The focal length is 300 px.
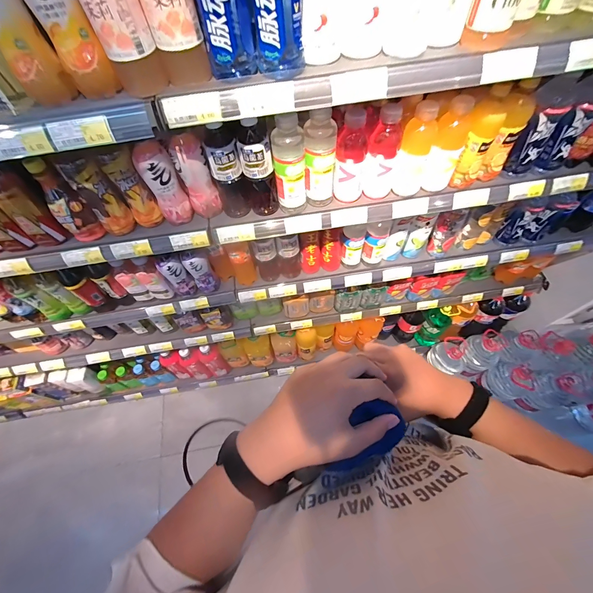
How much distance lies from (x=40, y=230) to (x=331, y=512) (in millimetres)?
755

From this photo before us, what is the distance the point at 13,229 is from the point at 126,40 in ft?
1.551

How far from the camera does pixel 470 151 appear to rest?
2.051 feet

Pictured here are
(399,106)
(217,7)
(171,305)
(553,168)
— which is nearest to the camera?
(217,7)

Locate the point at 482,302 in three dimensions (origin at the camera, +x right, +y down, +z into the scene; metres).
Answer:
(0.792, 0.025, 1.272)

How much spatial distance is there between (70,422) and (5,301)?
0.984 meters

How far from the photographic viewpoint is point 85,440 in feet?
4.896

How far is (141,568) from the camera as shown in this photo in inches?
10.79

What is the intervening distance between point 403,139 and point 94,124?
545mm

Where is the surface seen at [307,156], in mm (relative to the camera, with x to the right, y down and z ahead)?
(23, -283, 602)

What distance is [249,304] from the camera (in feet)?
3.600

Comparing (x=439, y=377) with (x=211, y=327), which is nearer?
(x=439, y=377)

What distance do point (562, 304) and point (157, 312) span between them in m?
1.559

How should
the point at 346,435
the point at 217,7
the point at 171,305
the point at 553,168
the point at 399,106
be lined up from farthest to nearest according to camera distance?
1. the point at 171,305
2. the point at 553,168
3. the point at 399,106
4. the point at 217,7
5. the point at 346,435

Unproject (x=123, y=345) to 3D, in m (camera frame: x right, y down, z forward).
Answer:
(-0.660, 0.187, 1.137)

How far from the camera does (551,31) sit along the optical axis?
470 mm

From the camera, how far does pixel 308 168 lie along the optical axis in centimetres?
62.3

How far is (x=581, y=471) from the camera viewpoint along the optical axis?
0.342 meters

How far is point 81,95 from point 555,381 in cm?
190.4

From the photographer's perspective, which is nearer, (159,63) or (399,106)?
(159,63)

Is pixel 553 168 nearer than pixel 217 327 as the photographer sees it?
Yes

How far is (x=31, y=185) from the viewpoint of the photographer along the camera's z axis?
57.1cm

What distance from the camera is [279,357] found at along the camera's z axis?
144.9 cm
